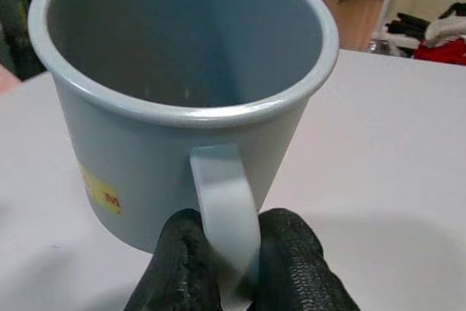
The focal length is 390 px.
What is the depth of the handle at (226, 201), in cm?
8.4
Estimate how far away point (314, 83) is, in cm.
8.9
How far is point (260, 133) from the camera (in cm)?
9.0
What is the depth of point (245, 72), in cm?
15.2
